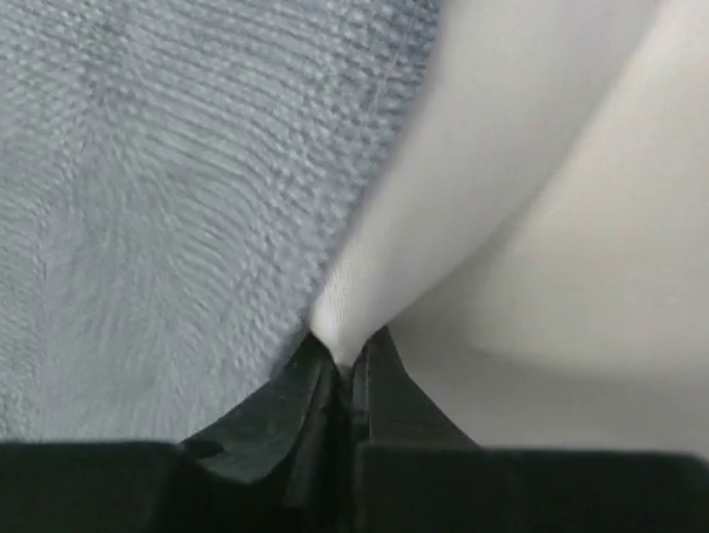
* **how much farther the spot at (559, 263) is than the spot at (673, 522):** 11.3 centimetres
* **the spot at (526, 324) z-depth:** 15.1 centimetres
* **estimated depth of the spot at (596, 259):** 14.2 centimetres
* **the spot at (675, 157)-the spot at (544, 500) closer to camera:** the spot at (544, 500)
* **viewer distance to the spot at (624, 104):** 13.6 centimetres
